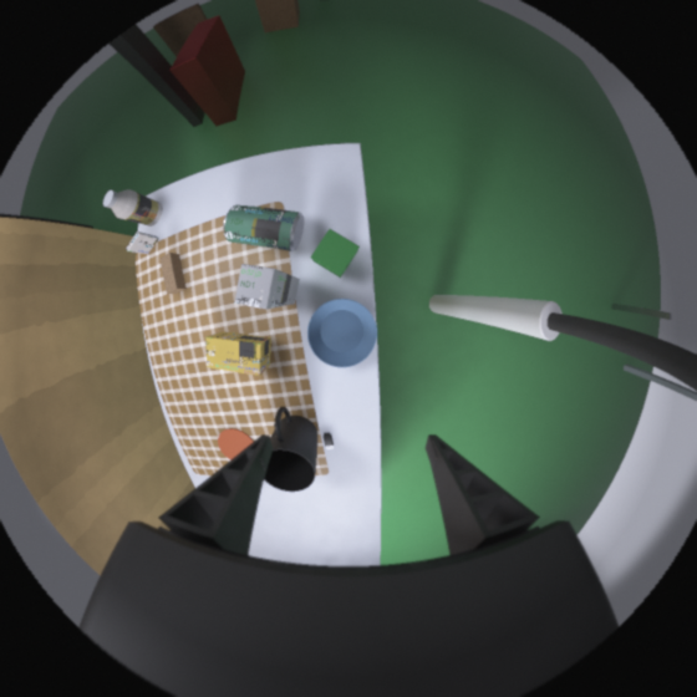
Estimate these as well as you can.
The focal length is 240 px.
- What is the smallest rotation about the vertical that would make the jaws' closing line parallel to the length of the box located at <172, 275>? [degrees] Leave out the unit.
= 75
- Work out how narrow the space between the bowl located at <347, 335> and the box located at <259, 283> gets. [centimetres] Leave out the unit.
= 4
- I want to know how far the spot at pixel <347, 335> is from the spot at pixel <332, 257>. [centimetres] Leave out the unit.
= 14
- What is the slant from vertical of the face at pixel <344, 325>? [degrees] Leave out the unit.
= 90
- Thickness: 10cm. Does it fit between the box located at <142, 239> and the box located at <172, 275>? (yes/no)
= no
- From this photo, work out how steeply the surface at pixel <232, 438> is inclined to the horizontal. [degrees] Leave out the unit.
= 0
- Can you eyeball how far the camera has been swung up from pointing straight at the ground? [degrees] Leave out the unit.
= 13
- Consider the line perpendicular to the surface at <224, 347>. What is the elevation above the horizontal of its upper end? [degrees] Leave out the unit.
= 90
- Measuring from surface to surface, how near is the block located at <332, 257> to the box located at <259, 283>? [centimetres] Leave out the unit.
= 4
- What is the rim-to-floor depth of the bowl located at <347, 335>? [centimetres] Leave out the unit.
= 3
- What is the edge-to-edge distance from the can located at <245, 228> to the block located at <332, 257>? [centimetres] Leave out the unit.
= 3
